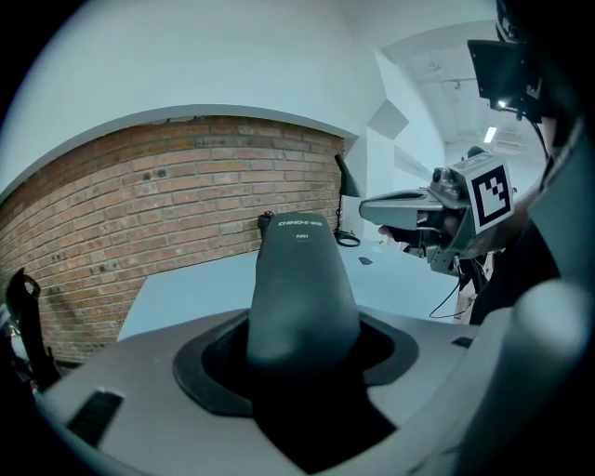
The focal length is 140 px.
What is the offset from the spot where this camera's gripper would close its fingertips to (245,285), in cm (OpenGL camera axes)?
(-18.7, -12.1, -35.8)

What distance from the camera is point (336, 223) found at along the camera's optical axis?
102.1cm

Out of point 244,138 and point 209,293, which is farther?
point 244,138

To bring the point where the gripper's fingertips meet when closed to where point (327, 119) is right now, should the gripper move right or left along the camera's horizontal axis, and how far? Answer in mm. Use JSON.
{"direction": "right", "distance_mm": 155}

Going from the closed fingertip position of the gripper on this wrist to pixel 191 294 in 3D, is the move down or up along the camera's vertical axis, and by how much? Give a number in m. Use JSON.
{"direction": "down", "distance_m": 0.148}

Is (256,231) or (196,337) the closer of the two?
(196,337)

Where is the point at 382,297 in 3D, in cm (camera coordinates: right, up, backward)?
(27.3, -19.4, -38.3)

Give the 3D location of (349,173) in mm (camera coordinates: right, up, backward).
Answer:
(293, 354, -714)

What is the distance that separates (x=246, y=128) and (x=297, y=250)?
727mm

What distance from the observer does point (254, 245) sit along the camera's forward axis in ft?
2.405

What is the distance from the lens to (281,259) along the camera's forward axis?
0.312 feet

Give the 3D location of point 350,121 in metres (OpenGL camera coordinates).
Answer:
(0.327, 0.695, -0.669)

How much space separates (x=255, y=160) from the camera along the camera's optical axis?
61.6 cm

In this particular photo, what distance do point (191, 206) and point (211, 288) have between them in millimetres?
365

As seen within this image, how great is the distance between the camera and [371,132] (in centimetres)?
72.2

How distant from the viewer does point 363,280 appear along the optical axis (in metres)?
0.474

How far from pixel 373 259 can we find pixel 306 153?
0.680 meters

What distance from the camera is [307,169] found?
0.778 m

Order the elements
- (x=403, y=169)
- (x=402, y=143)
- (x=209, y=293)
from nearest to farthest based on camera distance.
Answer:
(x=209, y=293) < (x=402, y=143) < (x=403, y=169)

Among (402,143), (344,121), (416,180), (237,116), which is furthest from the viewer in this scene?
(416,180)

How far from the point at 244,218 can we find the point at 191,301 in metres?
0.433

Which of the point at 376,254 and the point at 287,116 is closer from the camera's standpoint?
the point at 287,116

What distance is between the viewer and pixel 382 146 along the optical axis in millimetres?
807

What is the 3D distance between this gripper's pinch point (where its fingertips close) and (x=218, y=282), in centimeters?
49.5

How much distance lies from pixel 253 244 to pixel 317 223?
663 mm

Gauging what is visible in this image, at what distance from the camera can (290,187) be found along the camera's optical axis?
75.4cm

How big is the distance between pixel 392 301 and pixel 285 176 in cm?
73.3
